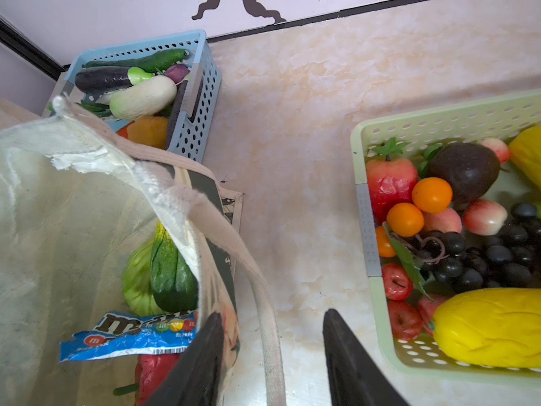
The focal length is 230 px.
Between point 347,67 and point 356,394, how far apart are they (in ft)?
1.310

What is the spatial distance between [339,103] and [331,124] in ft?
0.119

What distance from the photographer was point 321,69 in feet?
1.209

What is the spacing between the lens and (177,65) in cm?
39.0

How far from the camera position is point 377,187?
246 mm

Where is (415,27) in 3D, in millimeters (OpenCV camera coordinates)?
(226, -257, 342)

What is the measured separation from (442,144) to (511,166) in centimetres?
8.2

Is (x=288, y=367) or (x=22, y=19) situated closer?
(x=288, y=367)

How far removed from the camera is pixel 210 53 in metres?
0.372

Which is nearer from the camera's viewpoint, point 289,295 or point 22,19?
point 289,295

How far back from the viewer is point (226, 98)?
40.8cm

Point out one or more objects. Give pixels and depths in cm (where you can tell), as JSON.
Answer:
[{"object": "cream handle strap", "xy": [265, 316]}, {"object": "red pepper", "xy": [153, 369], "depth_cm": 21.3}, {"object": "green cabbage", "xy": [136, 281], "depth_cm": 25.6}, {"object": "green-and-orange gourd", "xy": [171, 274], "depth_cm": 24.4}, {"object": "blue candy packet", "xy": [125, 337], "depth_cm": 20.4}]

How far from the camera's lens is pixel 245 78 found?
1.340 ft

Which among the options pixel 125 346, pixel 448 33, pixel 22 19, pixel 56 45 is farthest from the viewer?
pixel 56 45

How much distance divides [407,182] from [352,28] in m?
0.293

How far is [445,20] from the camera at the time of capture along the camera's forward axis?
0.331 m

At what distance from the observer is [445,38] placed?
0.323m

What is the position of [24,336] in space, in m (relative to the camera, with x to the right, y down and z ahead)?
(-0.214, 0.108, 0.204)
